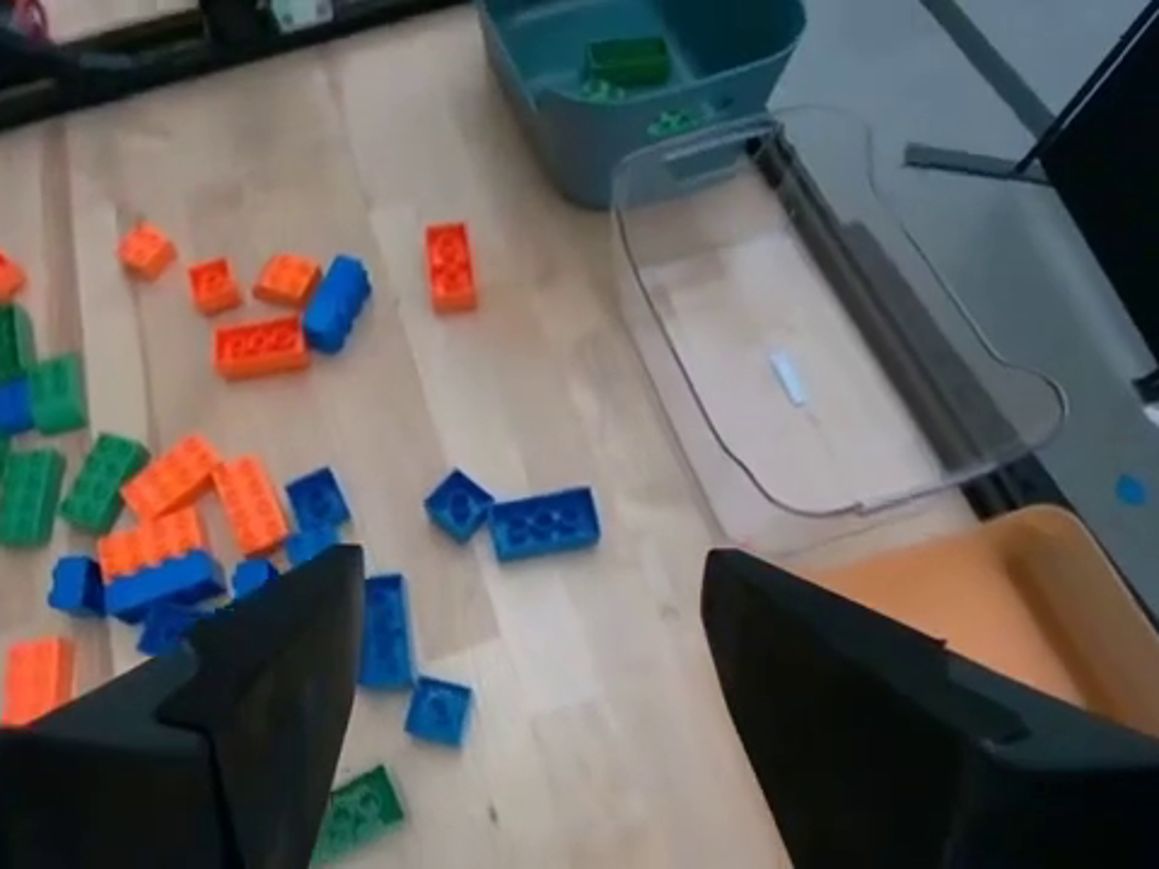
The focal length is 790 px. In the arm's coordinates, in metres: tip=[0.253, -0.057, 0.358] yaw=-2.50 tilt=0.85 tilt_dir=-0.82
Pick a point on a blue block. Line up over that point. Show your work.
Blue block: pixel (549, 522)
Spot straight below the gripper: (571, 784)
Error right in the picture ≈ -0.006 m
Error up in the picture ≈ 0.147 m
Picture right, in the arm's axes = (cos(yaw), sin(yaw)) = (cos(-2.50), sin(-2.50)) = (-0.801, -0.598)
Picture up, in the arm's axes = (-sin(yaw), cos(yaw)) = (0.598, -0.801)
Move = error right × picture right + error up × picture up = -0.006 × (-0.801, -0.598) + 0.147 × (0.598, -0.801) = (0.093, -0.114) m
New position = tip + move = (0.253, -0.057) + (0.093, -0.114) = (0.346, -0.171) m
Distance to move = √(0.093² + (-0.114)²) = 0.147 m
Lined up before the move (within 0.02 m)? 0.147 ≥ 0.02, so no
